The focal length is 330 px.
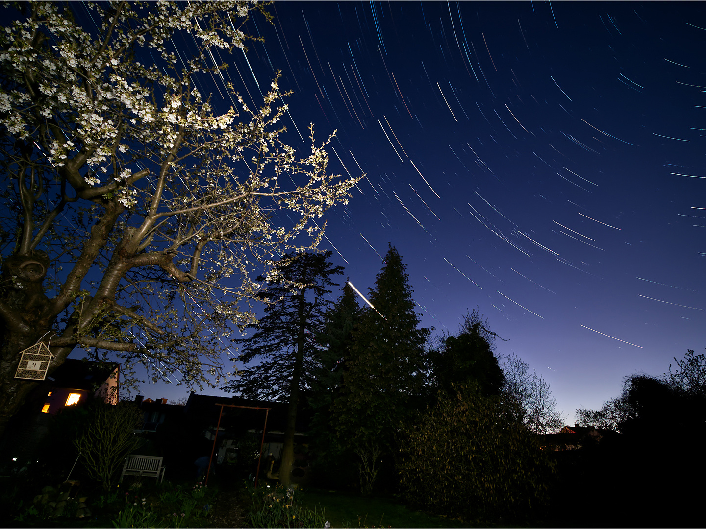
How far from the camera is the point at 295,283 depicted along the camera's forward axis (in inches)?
350

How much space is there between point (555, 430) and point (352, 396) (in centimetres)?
1866

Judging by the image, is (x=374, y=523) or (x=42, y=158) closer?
(x=42, y=158)

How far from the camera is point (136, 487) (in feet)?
33.2

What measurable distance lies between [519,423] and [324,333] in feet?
48.3

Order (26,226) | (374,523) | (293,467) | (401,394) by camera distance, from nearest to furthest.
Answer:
(26,226)
(374,523)
(401,394)
(293,467)

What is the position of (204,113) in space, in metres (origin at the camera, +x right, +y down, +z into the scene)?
(-3.18, -3.24, 7.24)

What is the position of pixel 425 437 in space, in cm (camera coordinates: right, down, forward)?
(270, 639, 1204)

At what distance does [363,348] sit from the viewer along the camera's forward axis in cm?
1980

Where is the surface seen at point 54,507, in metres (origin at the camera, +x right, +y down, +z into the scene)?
(-7.22, 5.90, 8.29)

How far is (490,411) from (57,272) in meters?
12.6

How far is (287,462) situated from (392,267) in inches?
528

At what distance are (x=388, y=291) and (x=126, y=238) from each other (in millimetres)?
16335

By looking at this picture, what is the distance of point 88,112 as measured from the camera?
6035 millimetres

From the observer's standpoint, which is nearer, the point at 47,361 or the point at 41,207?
the point at 47,361

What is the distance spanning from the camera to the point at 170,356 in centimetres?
703

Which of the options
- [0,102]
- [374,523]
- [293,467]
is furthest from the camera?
[293,467]

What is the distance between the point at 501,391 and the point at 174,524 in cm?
2128

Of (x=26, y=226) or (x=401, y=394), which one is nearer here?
(x=26, y=226)

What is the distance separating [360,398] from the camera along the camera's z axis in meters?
17.9

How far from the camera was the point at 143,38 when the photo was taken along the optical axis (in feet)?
23.1

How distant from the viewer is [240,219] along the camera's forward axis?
811 centimetres

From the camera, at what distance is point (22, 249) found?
6.48 meters
